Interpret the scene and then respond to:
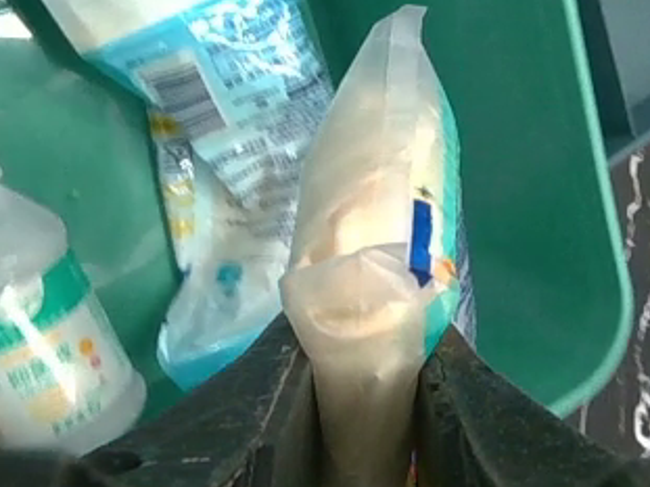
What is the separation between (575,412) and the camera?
403 millimetres

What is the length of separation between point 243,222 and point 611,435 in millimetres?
250

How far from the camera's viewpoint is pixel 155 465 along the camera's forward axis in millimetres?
76

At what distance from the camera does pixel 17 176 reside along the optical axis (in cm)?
25.8

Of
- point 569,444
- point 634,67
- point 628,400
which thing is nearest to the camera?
point 569,444

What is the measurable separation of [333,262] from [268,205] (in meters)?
0.156

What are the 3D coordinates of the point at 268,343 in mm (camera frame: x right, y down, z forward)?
(-8, 14, 119)

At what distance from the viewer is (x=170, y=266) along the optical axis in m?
0.287

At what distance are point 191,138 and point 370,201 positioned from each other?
0.480 feet

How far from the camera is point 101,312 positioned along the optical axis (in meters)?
0.243

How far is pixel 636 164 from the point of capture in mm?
391

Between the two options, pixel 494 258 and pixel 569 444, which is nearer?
pixel 569 444

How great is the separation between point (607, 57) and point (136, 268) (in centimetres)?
21.4

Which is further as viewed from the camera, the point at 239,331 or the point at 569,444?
the point at 239,331

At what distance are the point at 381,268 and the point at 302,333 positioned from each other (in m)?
0.014

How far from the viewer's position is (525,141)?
0.731 feet

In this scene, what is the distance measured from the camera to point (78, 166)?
0.266 m

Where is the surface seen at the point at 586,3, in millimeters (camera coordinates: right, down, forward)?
(110, -101, 335)

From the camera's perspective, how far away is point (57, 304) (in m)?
0.227

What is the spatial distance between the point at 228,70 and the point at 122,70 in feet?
0.100

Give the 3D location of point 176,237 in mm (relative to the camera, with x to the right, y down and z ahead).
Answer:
(-50, -2, 281)

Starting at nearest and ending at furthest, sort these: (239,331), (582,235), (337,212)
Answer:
(337,212) < (582,235) < (239,331)

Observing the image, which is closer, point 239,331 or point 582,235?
point 582,235
